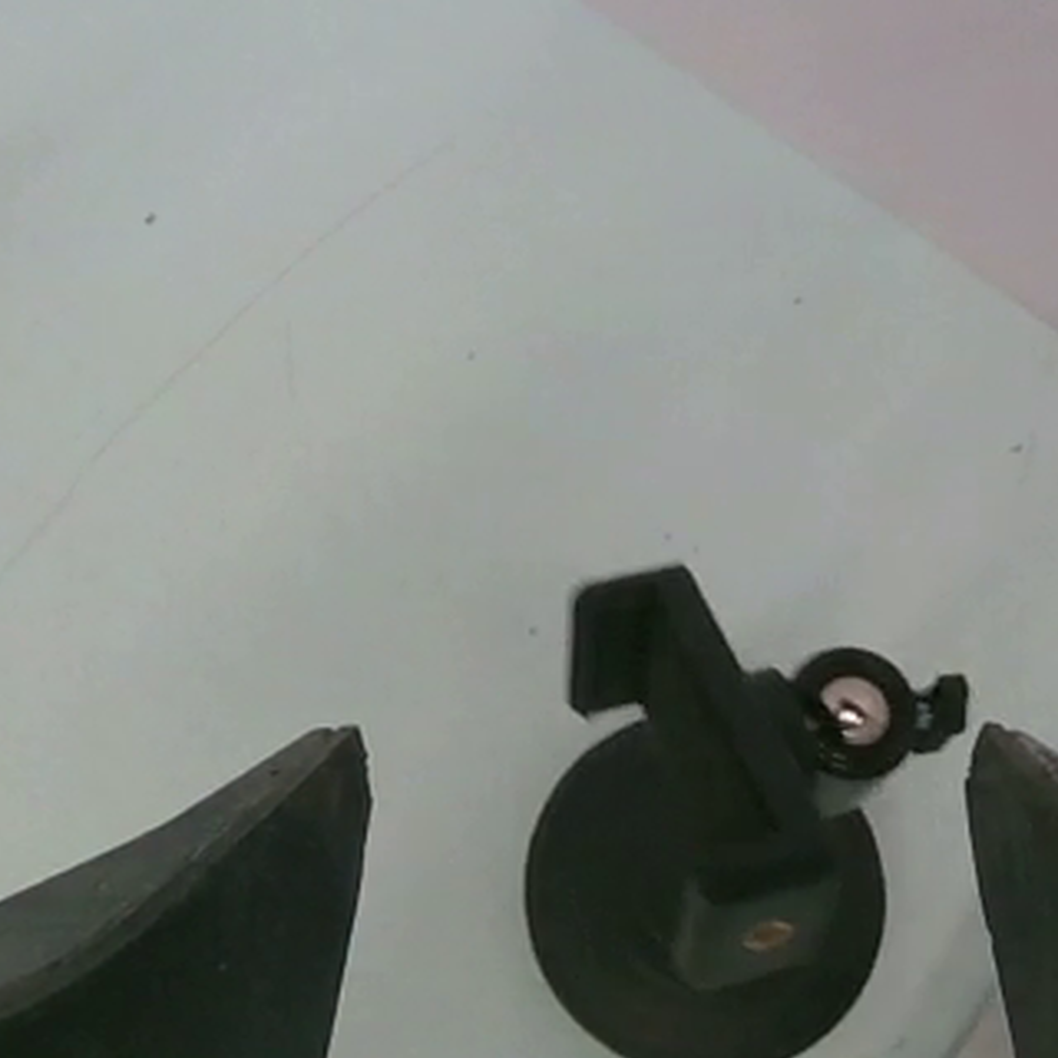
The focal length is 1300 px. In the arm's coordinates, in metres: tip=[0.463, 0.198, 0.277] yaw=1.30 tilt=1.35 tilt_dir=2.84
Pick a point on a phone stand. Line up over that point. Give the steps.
Phone stand: at (705, 917)
Spot straight below the gripper: (543, 1049)
Error right in the picture ≈ 0.017 m
Error up in the picture ≈ -0.002 m
Picture right, in the arm's axes = (cos(yaw), sin(yaw)) = (cos(1.30), sin(1.30)) = (0.267, 0.964)
Picture up, in the arm's axes = (-sin(yaw), cos(yaw)) = (-0.964, 0.267)
Move = error right × picture right + error up × picture up = 0.017 × (0.267, 0.964) + (-0.002) × (-0.964, 0.267) = (0.006, 0.016) m
New position = tip + move = (0.463, 0.198) + (0.006, 0.016) = (0.469, 0.214) m
Length of the move = √(0.006² + 0.016²) = 0.017 m
Already lined up (within 0.02 m)? 0.017 < 0.02, so yes
